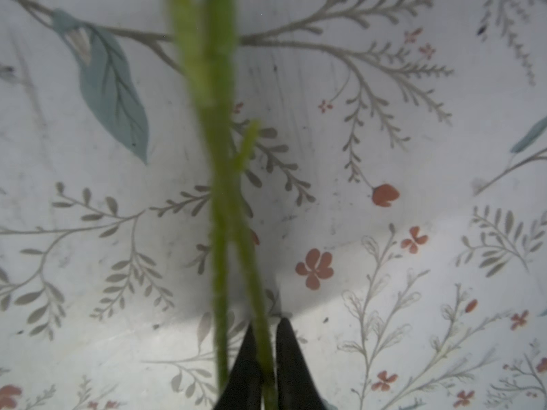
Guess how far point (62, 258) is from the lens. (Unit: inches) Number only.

3.0

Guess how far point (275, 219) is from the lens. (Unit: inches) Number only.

3.4

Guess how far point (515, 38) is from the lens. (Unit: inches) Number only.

3.4

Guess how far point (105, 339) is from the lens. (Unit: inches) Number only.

3.5

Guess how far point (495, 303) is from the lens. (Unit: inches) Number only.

4.9

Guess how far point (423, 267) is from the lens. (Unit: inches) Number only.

4.2

